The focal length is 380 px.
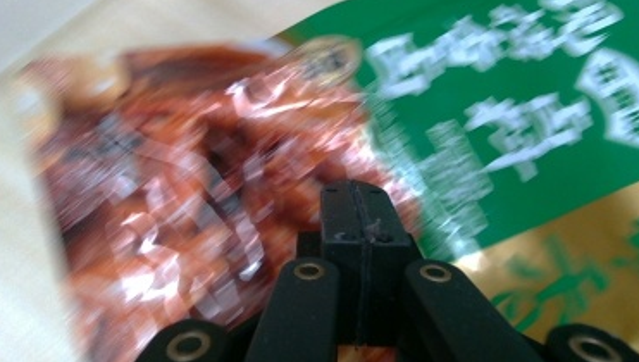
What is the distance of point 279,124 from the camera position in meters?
0.122

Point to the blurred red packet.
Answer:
[162, 190]

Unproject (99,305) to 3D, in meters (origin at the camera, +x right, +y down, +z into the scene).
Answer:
(-0.062, 0.035, 0.103)

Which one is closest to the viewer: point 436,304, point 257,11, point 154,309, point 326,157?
point 436,304

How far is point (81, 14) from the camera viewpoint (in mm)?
138

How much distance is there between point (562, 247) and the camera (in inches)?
4.76

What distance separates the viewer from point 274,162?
0.395 ft

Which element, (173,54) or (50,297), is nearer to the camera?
(50,297)

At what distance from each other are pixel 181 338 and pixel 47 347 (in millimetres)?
75

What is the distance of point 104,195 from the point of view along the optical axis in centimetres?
11.2

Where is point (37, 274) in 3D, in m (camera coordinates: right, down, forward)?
(-0.084, 0.028, 0.109)

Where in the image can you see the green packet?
(519, 121)

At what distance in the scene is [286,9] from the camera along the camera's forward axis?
15.1cm

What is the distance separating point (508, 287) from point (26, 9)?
0.196m

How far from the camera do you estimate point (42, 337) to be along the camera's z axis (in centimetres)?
10.4

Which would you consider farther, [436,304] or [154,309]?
[154,309]

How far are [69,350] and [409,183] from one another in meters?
0.112

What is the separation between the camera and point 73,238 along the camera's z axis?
10.9 cm

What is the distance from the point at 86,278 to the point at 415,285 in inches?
3.65
